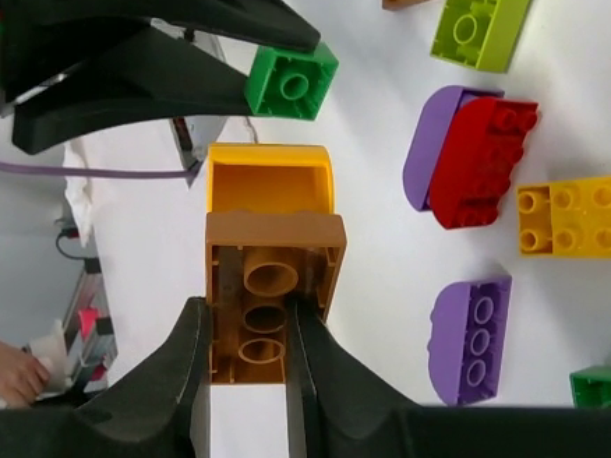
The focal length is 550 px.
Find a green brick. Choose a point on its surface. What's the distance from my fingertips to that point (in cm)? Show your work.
Where the fingertips would meet: pixel (251, 311), depth ~ 14.9 cm
Green brick: pixel (286, 85), depth ~ 24.8 cm
Forward = object depth - fingertip depth = 24.8 - 14.9 = 9.9 cm
Right of the fingertips ~ 1.4 cm
Down from the fingertips ~ -8.7 cm
Distance = sqrt(forward**2 + right**2 + down**2) = sqrt(9.9**2 + 1.4**2 + (-8.7)**2) = 13.3 cm
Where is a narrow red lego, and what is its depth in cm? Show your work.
Pixel: (481, 151)
Edges: (450, 228), (503, 99)
Size in the image = sqrt((503 - 450)**2 + (228 - 99)**2) = 139 px
Actual size ~ 6.2 cm
Depth = focal length * actual size / size in the image = 550 * 6.2 / 139 = 24.5 cm
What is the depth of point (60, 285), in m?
1.67
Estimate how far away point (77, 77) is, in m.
0.23
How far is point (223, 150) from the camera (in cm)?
14.3
